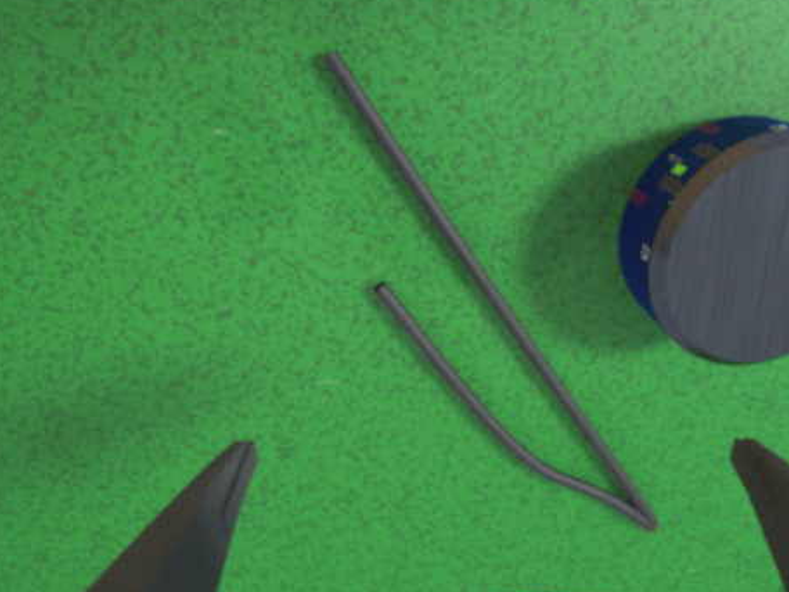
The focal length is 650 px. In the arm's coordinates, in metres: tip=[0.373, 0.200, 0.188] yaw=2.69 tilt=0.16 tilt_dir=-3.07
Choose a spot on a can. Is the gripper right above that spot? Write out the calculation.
Can: pixel (751, 238)
Spot straight below the gripper: (440, 274)
Gap right in the image: about 0.097 m
Gap up in the image: about 0.022 m
Image right, in the arm's axes = (cos(yaw), sin(yaw)) = (cos(2.69), sin(2.69)) = (-0.900, 0.436)
Image up, in the arm's axes = (-sin(yaw), cos(yaw)) = (-0.436, -0.900)
Move = gap right * image right + gap up * image up = 0.097 * (-0.900, 0.436) + 0.022 * (-0.436, -0.900) = (-0.097, 0.022) m
Target = tip + move = (0.373, 0.200) + (-0.097, 0.022) = (0.276, 0.222) m
Distance to move = sqrt((-0.097)^2 + 0.022^2) = 0.099 m
Lined up (within 0.02 m)? 0.099 >= 0.02, so no
